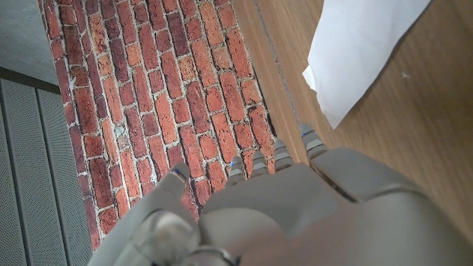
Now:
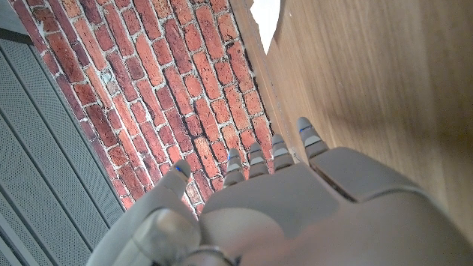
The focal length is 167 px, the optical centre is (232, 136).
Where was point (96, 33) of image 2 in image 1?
[120, 89]
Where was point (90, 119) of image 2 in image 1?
[90, 173]
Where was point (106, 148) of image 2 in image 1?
[98, 210]
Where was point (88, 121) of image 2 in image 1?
[87, 175]
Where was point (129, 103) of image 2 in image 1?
[136, 160]
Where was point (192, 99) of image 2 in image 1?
[205, 161]
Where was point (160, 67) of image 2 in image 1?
[176, 125]
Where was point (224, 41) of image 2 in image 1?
[246, 105]
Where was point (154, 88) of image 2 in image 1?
[165, 146]
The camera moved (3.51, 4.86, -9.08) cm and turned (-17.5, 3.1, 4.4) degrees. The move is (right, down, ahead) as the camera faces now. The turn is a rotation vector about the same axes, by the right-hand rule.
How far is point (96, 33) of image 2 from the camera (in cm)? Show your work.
In image 1: (120, 89)
Lens distortion: small, but non-square pixels can throw off triangulation
Depth by eye ≈ 66.8 cm
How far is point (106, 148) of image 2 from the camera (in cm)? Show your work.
In image 1: (98, 210)
Lens distortion: small, but non-square pixels can throw off triangulation
Depth by eye ≈ 76.2 cm
